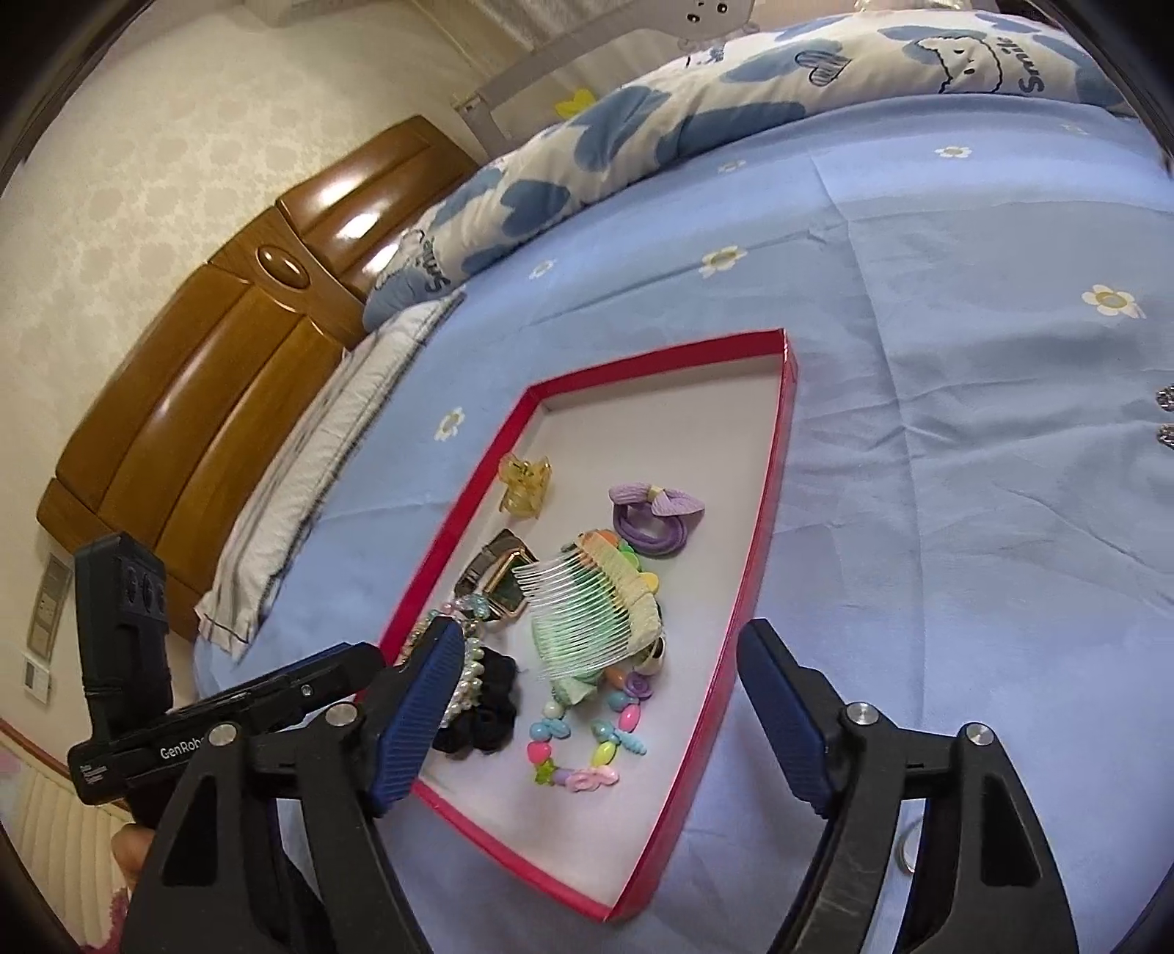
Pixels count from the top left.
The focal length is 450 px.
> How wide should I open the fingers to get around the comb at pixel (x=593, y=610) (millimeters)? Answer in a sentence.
The real-world width of the comb at pixel (x=593, y=610) is close to 53 millimetres.
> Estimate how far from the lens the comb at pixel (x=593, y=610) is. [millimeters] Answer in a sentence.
The distance from the camera to the comb at pixel (x=593, y=610) is 188 millimetres.
